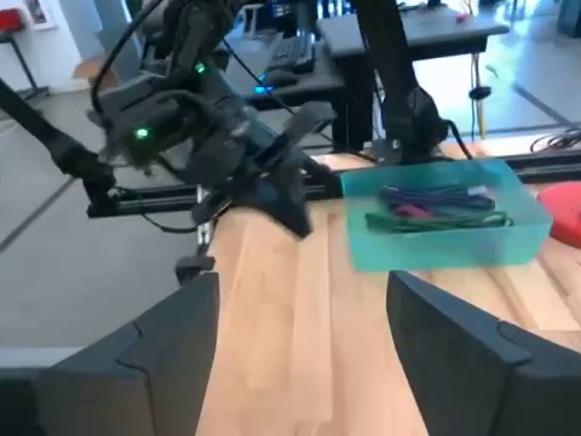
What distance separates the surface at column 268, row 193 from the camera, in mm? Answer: 392 mm.
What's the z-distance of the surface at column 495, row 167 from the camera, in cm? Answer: It's about 63.1 cm away.
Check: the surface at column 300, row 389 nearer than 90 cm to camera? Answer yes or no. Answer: yes
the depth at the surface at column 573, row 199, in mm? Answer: The depth is 594 mm.
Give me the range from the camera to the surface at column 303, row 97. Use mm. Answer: That's 1113 mm.
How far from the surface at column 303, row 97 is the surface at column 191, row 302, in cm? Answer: About 109.2 cm apart.
